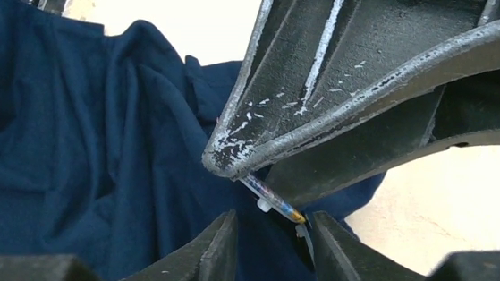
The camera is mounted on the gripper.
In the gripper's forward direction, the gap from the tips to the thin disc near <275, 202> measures 8 mm.
